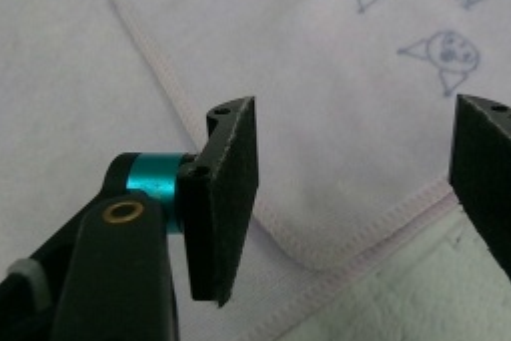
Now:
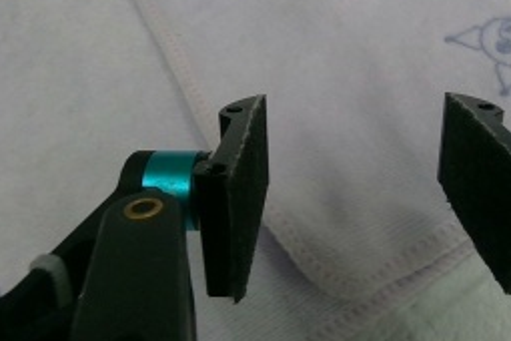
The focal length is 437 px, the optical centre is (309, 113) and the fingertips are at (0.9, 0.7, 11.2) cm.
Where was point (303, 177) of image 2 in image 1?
[281, 171]
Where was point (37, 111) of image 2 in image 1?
[42, 128]
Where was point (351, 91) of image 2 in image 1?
[320, 98]
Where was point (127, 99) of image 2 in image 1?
[124, 114]
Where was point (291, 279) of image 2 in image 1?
[274, 257]
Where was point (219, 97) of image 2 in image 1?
[206, 108]
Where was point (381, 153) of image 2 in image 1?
[346, 149]
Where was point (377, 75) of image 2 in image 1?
[341, 84]
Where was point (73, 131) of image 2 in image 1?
[76, 144]
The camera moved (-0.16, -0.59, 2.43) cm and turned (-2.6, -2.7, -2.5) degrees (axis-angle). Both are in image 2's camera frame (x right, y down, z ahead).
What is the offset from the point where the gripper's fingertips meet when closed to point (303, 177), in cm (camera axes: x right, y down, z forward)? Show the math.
Same point in image 1: (281, 171)
Lens distortion: small
Corrected for the turn = (281, 171) rotated by (2.6, 2.7, 2.5) degrees = (300, 150)
Parallax in y = 150 - 177 = -27 px
Pixels from centre = 150 - 113 = 37 px
Depth = (focal length * move down - pixels from centre * move ahead) / parallax = (437 * (-0.59) - 37 * 2.43) / (-27) = (-257.83 - 89.91) / (-27) = -347.74 / (-27) = 12.9 cm
Right of the camera = (x - centre x) * depth / focal length = (303 - 309) * 12.9 / 437 = -0.2 cm
Down from the camera = (y - centre y) * depth / focal length = (177 - 113) * 12.9 / 437 = 1.9 cm
From the fingertips = (right, down, depth) - fingertips = (-0.2, 1.9, 12.9) - (0.9, 0.7, 11.2) = (-1.1, 1.2, 1.7) cm
Between the fingers? maybe
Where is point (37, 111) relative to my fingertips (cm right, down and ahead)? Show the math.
Same point in image 1: (42, 128)
Lens distortion: small
Corrected for the turn = (42, 128) rotated by (2.6, 2.7, 2.5) degrees = (70, 97)
Parallax in x = 70 - 37 = 33 px
Pixels from centre = 70 - 309 = -239 px
Depth = (focal length * move right - pixels from centre * move ahead) / parallax = (437 * (-0.16) - (-239) * 2.43) / 33 = (-69.92 - (-580.77)) / 33 = 510.85 / 33 = 15.5 cm
Right of the camera ~ -9.8 cm
Down from the camera ~ -0.1 cm
From the fingertips = (right, down, depth) - fingertips = (-9.8, -0.1, 15.5) - (0.9, 0.7, 11.2) = (-10.7, -0.8, 4.3) cm
Between the fingers? no
